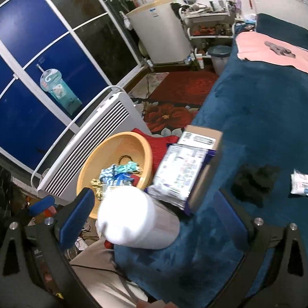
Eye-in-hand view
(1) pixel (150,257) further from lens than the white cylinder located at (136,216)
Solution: yep
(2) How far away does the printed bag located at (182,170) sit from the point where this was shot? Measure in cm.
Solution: Approximately 23.1 centimetres.
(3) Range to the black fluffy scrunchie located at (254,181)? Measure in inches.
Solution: Estimated at 8.9 inches.
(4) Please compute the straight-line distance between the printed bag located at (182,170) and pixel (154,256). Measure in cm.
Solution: About 20.6 centimetres.
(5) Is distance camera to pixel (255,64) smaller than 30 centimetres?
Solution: nope
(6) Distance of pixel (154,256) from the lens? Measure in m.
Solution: Close to 0.262 metres.
